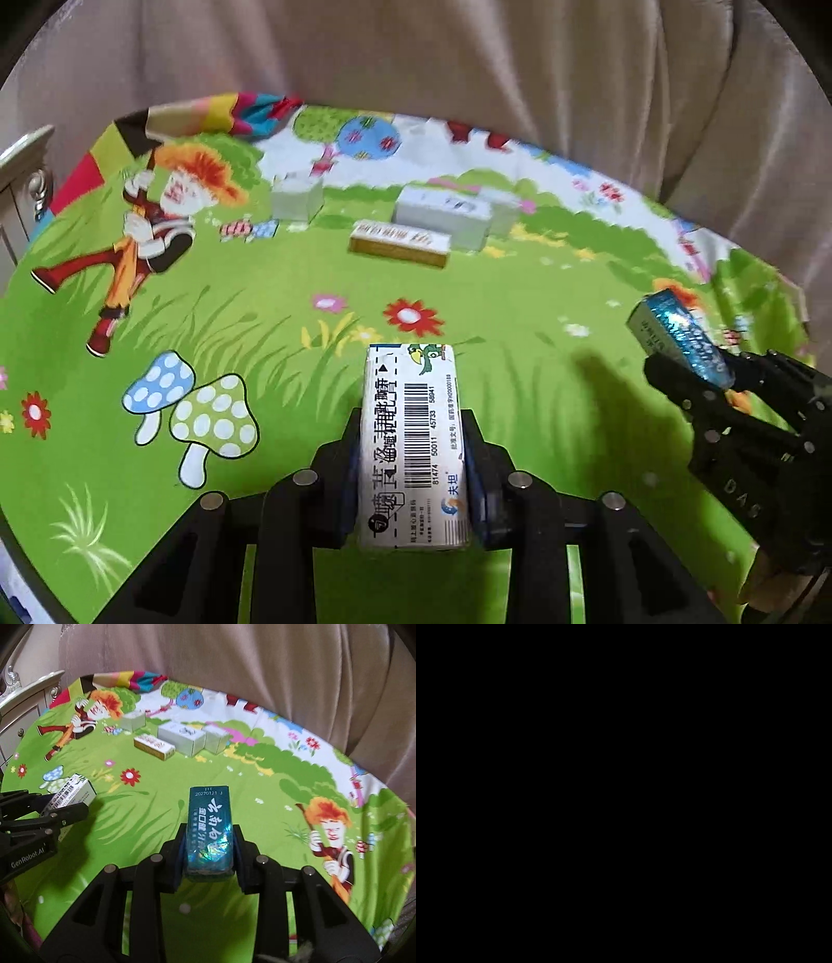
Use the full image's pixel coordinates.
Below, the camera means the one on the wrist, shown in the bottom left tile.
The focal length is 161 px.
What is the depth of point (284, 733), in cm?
37.0
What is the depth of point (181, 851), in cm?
8.5
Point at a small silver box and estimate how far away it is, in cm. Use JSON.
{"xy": [133, 721], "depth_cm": 30.2}
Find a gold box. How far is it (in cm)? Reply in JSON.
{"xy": [154, 747], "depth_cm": 25.5}
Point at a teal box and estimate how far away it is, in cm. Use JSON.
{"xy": [210, 830], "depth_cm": 9.4}
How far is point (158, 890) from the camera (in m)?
0.059
